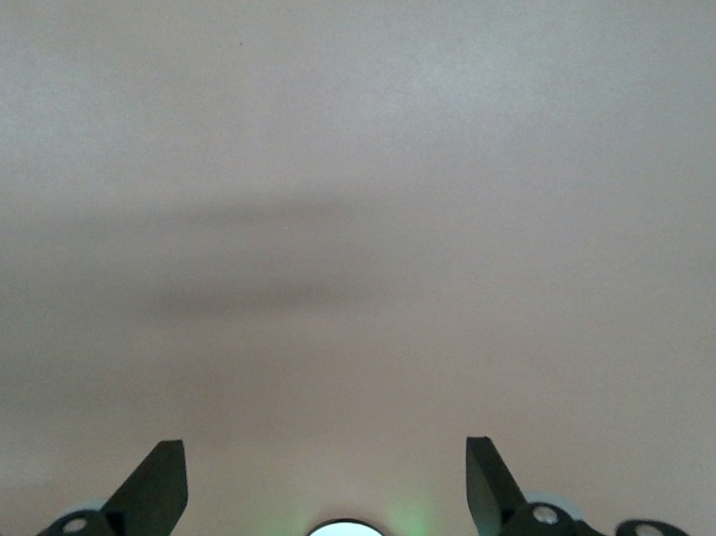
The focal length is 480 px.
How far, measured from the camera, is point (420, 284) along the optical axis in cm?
61.1

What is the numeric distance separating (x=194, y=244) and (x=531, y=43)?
0.463 meters

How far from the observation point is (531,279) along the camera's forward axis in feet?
1.984

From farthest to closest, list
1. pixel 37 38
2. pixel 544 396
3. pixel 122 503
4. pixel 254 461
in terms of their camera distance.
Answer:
pixel 254 461
pixel 544 396
pixel 37 38
pixel 122 503

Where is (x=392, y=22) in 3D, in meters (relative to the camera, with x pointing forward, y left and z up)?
(0.525, -0.038, 0.270)

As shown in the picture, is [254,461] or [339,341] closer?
[339,341]

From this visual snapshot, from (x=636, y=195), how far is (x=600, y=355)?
21.3cm

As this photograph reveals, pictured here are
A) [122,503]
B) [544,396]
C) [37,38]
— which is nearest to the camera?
[122,503]

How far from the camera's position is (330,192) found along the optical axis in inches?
22.89

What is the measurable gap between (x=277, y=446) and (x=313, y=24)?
1.828ft

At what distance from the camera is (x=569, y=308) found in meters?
0.614

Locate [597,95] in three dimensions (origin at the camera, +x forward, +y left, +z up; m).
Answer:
(0.540, -0.272, 0.196)

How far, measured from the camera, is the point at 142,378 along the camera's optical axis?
66.3 cm

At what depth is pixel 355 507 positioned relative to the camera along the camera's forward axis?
28.12 inches

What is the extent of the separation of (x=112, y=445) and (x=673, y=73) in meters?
0.878

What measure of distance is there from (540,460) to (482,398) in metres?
0.136

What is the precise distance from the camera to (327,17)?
526 mm

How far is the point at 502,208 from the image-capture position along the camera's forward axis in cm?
58.0

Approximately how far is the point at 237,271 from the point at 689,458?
0.686 m

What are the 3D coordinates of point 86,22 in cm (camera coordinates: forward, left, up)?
(53.5, 30.6, 27.6)

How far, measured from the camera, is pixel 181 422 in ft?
2.233

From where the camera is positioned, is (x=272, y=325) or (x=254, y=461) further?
(x=254, y=461)

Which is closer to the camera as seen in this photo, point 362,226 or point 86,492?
point 362,226
